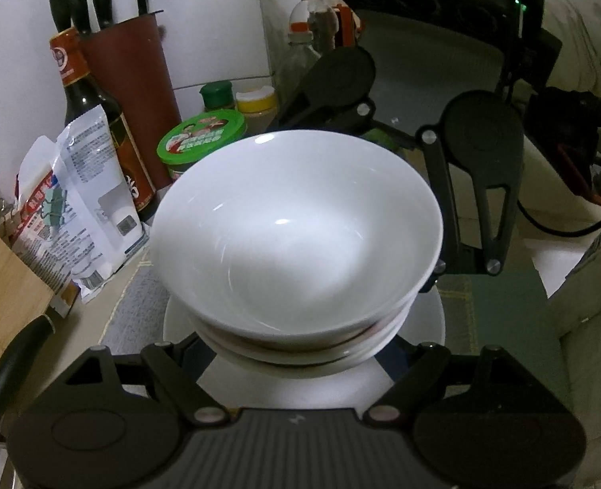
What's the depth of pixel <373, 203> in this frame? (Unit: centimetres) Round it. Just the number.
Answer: 13
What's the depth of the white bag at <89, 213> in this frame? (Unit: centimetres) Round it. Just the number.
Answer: 23
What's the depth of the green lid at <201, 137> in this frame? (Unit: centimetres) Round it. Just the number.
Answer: 29
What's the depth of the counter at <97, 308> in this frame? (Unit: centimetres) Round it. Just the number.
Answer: 24
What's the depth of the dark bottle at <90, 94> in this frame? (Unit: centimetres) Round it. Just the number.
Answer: 21
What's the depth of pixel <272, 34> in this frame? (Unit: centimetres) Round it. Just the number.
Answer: 30
